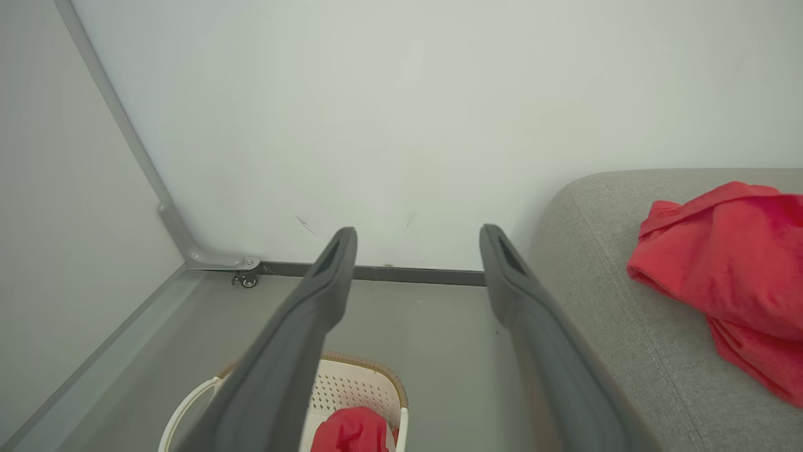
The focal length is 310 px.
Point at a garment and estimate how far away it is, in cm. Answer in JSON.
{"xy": [352, 432], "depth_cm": 44.5}
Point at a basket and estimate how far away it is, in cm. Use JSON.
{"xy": [355, 382], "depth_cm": 49.1}
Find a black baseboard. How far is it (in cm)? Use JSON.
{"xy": [280, 269], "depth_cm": 84.4}
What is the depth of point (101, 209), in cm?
62.5
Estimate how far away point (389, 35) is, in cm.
48.2
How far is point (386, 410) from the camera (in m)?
0.495
